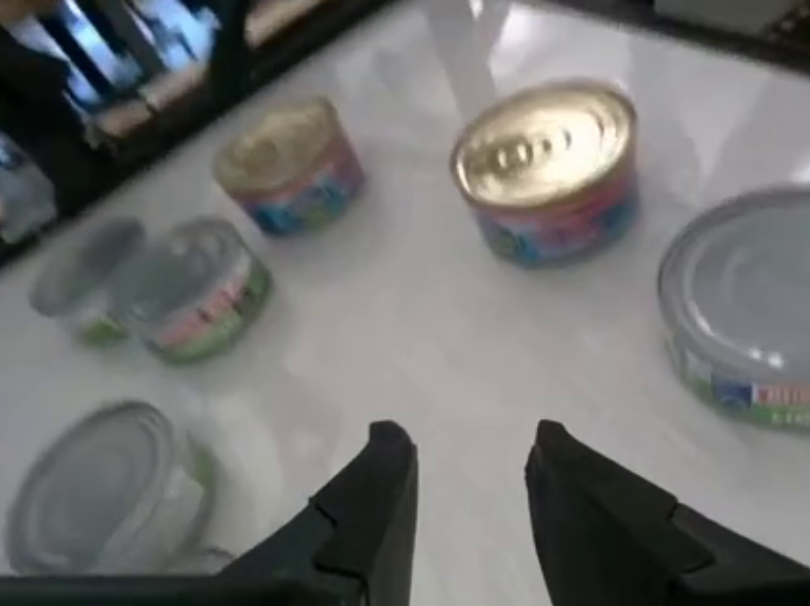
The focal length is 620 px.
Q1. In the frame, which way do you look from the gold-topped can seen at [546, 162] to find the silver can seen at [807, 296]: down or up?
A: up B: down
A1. B

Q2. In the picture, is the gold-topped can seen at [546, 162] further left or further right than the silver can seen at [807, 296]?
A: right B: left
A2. B

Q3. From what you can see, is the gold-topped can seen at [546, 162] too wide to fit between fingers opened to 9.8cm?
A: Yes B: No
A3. B

